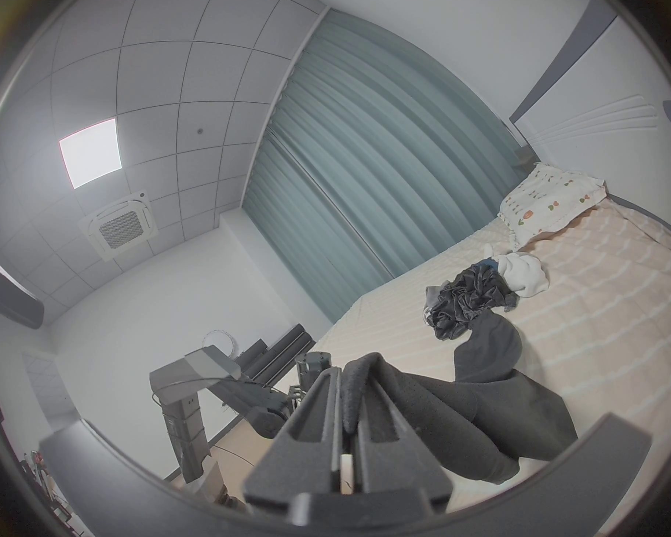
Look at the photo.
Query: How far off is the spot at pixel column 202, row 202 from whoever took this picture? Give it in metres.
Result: 2.53
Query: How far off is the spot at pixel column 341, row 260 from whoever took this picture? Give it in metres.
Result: 2.49
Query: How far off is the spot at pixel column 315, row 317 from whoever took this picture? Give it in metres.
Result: 3.20
